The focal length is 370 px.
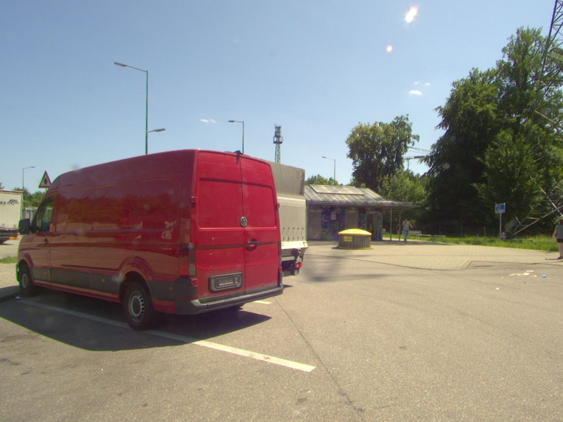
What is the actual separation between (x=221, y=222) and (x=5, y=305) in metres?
5.16

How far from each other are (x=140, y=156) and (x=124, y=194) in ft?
2.09

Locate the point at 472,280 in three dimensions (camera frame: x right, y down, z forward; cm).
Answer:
(525, 184, 993)

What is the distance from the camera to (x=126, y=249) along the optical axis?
5.79 meters

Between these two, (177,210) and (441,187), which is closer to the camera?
(177,210)

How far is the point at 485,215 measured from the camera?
46.8 meters

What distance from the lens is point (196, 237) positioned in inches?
196

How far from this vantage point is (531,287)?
28.8 feet

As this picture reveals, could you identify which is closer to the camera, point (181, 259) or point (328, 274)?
point (181, 259)

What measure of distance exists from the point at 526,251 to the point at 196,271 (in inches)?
828

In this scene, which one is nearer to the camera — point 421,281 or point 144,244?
point 144,244

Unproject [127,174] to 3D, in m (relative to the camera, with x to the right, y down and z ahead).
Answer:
(-2.41, -0.55, 6.08)

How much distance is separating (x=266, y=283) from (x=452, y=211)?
53227 millimetres

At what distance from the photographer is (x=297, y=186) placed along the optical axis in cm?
934

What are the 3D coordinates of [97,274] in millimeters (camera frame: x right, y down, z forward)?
(-2974, 996, 6282)

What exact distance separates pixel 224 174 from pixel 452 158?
172 ft

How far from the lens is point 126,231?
5805 mm

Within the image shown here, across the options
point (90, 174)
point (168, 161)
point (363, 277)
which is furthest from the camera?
point (363, 277)

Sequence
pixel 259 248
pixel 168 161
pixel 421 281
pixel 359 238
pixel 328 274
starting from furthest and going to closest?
pixel 359 238, pixel 328 274, pixel 421 281, pixel 259 248, pixel 168 161

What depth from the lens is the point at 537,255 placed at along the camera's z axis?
17.1 metres

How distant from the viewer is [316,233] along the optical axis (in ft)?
95.3

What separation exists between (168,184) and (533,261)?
15.4 m

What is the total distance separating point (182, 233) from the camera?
4991mm
